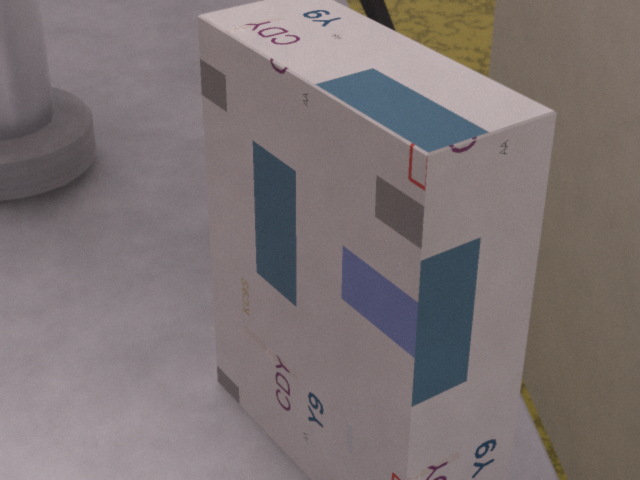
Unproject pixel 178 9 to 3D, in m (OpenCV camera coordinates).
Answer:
(-0.135, -0.220, 1.055)

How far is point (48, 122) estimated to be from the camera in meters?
0.77

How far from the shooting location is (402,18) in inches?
111.32

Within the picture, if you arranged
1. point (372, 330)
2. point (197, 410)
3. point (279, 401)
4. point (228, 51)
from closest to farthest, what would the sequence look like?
point (372, 330) < point (228, 51) < point (279, 401) < point (197, 410)

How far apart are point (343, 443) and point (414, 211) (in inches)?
5.58

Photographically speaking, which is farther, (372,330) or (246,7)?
(246,7)

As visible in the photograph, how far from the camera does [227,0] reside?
3.534 feet

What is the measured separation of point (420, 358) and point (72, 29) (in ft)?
2.27

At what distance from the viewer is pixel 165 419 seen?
559 millimetres

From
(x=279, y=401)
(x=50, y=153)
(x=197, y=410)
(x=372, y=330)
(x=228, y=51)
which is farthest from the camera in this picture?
(x=50, y=153)

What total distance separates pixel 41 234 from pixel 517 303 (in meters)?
0.38

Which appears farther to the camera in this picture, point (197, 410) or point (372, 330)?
point (197, 410)

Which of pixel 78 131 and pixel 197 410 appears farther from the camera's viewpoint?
pixel 78 131

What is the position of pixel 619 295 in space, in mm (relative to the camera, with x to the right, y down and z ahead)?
(329, 61, 1213)

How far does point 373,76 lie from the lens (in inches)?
16.57

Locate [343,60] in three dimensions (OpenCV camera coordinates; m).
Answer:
(0.009, -0.071, 0.434)

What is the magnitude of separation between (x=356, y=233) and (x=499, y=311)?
0.07 m

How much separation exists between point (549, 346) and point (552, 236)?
15.2 cm

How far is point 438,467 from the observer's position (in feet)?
1.49

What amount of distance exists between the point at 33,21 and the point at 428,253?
43.0cm

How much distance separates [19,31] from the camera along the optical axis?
2.344 ft

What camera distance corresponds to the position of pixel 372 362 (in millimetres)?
440

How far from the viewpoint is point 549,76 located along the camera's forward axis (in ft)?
4.58
